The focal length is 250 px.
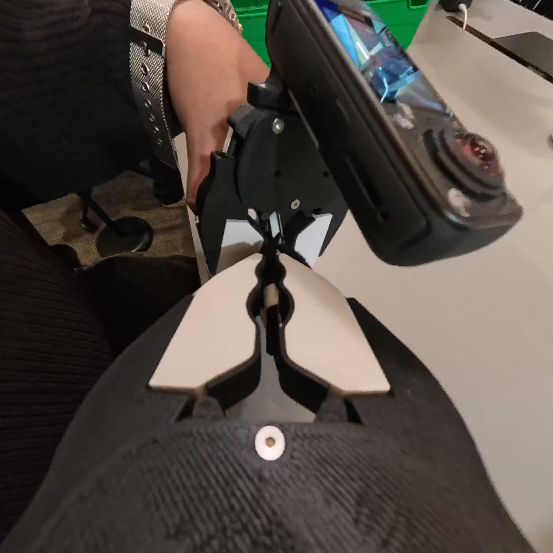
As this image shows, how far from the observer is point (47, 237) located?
3.613ft

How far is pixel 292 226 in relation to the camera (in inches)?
6.53

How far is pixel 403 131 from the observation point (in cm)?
6.3

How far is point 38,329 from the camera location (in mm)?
160

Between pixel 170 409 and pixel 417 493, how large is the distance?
0.053 m

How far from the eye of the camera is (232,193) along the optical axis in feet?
0.400

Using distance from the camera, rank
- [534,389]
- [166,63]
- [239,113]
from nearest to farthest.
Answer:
[239,113] < [166,63] < [534,389]

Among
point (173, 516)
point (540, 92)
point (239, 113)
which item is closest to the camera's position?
point (173, 516)

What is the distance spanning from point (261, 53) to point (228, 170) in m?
0.319

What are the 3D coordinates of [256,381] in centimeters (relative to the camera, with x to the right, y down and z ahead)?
(-0.6, 3.2, 7.7)

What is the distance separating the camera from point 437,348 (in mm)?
211

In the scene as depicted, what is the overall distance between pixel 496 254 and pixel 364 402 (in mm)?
277

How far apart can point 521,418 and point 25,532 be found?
0.271 meters

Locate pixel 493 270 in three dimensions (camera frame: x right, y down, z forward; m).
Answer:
(0.208, -0.007, 0.244)

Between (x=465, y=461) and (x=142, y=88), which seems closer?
(x=465, y=461)

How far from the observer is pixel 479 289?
0.771 feet

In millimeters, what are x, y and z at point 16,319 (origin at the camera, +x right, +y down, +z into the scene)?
(-162, 26, 151)

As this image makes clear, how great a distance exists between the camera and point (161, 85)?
0.136 metres

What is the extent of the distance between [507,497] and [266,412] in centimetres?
16.4

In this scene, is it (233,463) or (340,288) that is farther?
(340,288)

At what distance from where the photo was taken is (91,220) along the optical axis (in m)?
1.133

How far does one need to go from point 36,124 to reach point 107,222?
100.5 cm

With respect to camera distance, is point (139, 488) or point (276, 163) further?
point (276, 163)
